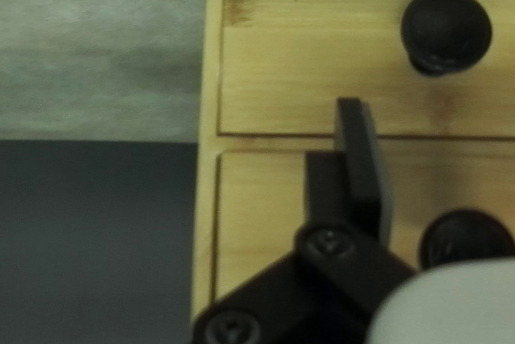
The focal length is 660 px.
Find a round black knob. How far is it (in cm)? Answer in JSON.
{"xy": [445, 18], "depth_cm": 22.3}
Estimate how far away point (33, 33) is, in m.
0.346
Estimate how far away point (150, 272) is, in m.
0.539
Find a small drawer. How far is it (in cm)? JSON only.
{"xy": [313, 51], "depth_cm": 24.0}
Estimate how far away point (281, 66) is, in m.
0.238
